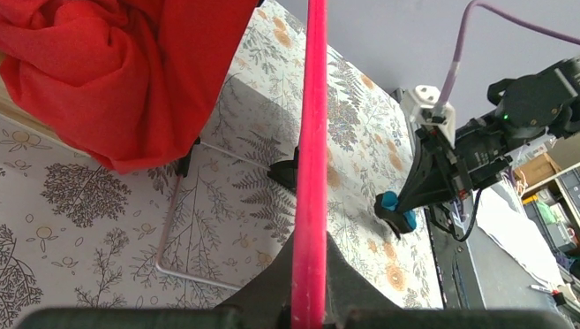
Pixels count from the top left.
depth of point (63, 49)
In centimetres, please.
about 24.7cm
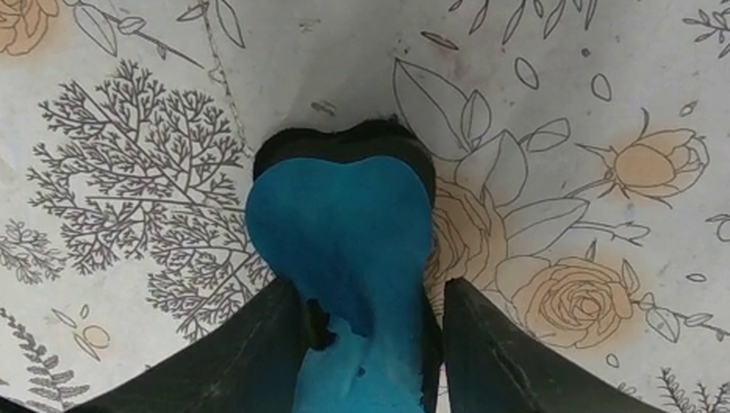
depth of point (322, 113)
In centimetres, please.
about 14.6cm
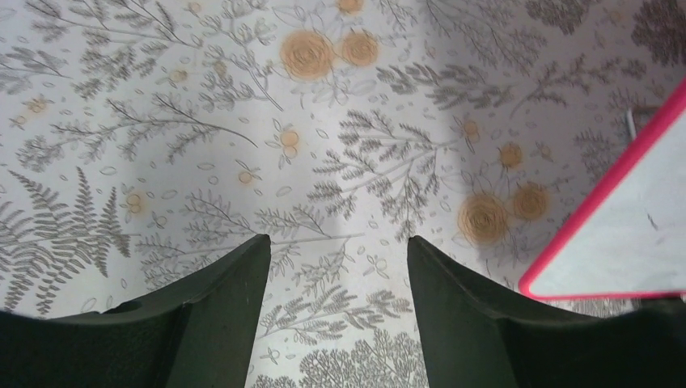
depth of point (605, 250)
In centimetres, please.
about 19.6cm
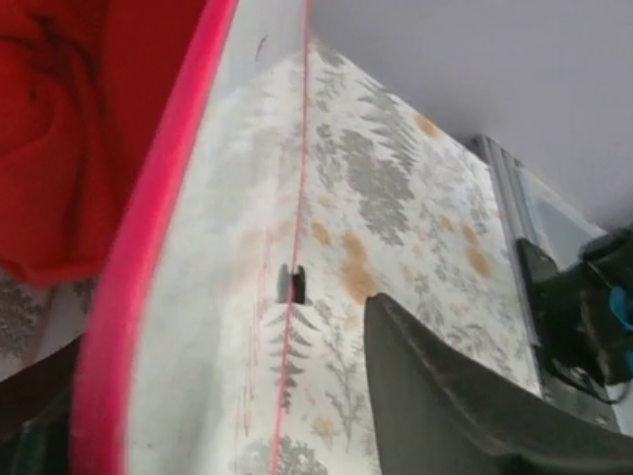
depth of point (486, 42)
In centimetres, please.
about 89.5cm
